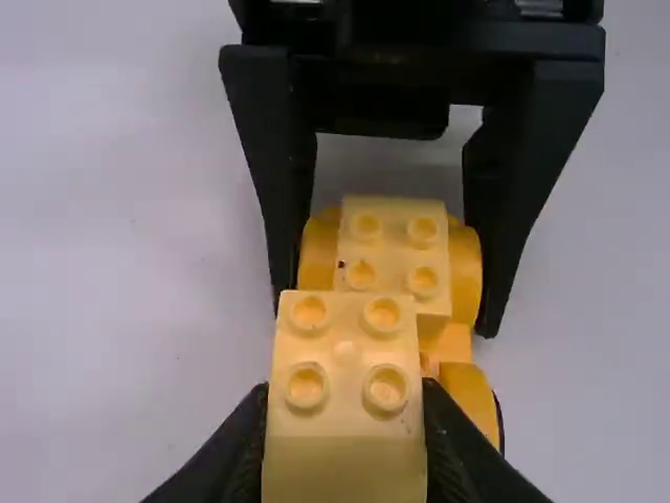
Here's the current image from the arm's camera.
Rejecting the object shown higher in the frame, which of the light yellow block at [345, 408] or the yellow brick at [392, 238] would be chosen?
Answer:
the light yellow block
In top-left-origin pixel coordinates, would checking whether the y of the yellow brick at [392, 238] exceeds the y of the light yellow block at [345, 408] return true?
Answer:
no
